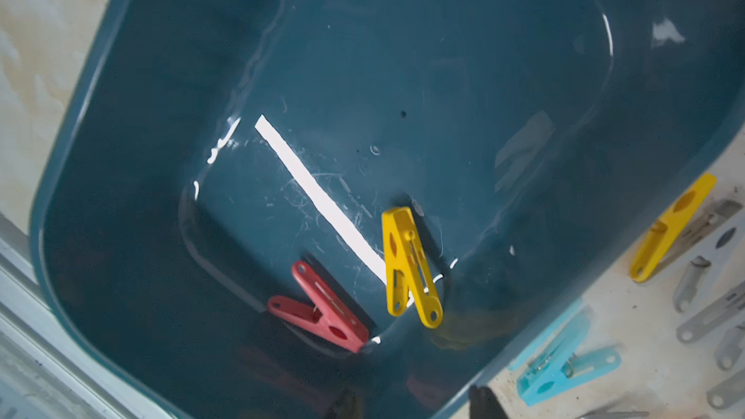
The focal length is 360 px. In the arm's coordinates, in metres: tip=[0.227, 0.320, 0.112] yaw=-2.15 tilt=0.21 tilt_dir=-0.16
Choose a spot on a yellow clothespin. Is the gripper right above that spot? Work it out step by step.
Yellow clothespin: pixel (408, 274)
Spot straight below the gripper: (436, 238)
Gap right in the picture ~ -0.012 m
Gap up in the picture ~ -0.014 m
Picture right, in the arm's axes = (cos(yaw), sin(yaw)) = (cos(-2.15), sin(-2.15)) = (-0.547, -0.837)
Picture up, in the arm's axes = (-sin(yaw), cos(yaw)) = (0.837, -0.547)
Move = gap right * picture right + gap up * picture up = -0.012 * (-0.547, -0.837) + (-0.014) * (0.837, -0.547) = (-0.005, 0.018) m
New position = tip + move = (0.227, 0.320) + (-0.005, 0.018) = (0.222, 0.338) m
Length of the move = sqrt((-0.005)**2 + 0.018**2) = 0.019 m
Lined up (within 0.02 m)? 0.019 < 0.02, so yes
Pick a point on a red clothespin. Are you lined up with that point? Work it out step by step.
Red clothespin: pixel (330, 321)
Spot straight below the gripper: (436, 238)
Gap right in the picture ~ -0.054 m
Gap up in the picture ~ -0.043 m
Picture right, in the arm's axes = (cos(yaw), sin(yaw)) = (cos(-2.15), sin(-2.15)) = (-0.547, -0.837)
Picture up, in the arm's axes = (-sin(yaw), cos(yaw)) = (0.837, -0.547)
Move = gap right * picture right + gap up * picture up = -0.054 * (-0.547, -0.837) + (-0.043) * (0.837, -0.547) = (-0.006, 0.069) m
New position = tip + move = (0.227, 0.320) + (-0.006, 0.069) = (0.221, 0.389) m
Length of the move = sqrt((-0.006)**2 + 0.069**2) = 0.069 m
Lined up (within 0.02 m)? 0.069 >= 0.02, so no
